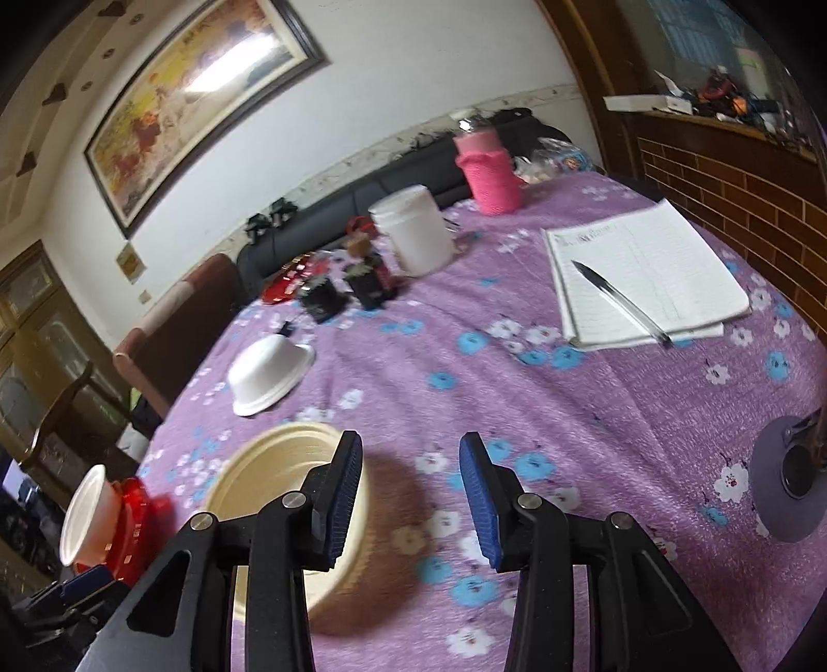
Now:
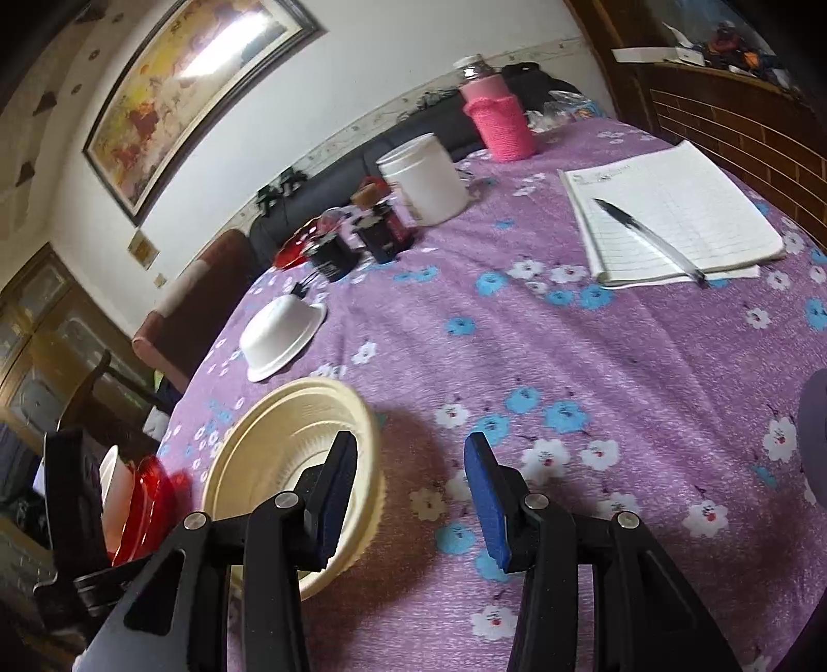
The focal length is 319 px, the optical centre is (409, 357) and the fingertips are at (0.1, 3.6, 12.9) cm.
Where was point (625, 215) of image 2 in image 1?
[599, 279]
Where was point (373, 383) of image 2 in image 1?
[359, 428]
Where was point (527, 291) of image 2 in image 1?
[505, 352]
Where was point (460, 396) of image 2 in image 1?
[439, 445]
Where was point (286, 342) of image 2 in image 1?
[274, 381]
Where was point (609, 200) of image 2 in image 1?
[586, 263]
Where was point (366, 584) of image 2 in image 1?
[352, 610]
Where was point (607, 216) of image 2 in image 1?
[582, 279]
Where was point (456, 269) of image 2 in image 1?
[440, 325]
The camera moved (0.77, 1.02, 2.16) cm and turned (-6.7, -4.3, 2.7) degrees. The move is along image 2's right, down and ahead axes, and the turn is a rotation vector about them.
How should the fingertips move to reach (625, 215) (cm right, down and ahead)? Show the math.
Same point in image 1: (599, 279)
Lens distortion: too large to triangulate
Estimated depth ≈ 19.1 cm
Right of the camera ≈ 17.2 cm
Down from the camera ≈ -11.3 cm
From the fingertips = (right, down, depth) − fingertips = (17.2, -11.3, 19.1) − (0.1, 3.6, 12.9) = (17.1, -14.9, 6.2) cm
Between the fingers? no
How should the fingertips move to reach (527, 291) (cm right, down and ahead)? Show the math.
Same point in image 1: (505, 352)
Lens distortion: too large to triangulate
Estimated depth ≈ 19.5 cm
Right of the camera ≈ 7.7 cm
Down from the camera ≈ -4.3 cm
From the fingertips = (right, down, depth) − fingertips = (7.7, -4.3, 19.5) − (0.1, 3.6, 12.9) = (7.6, -7.9, 6.6) cm
Between the fingers? no
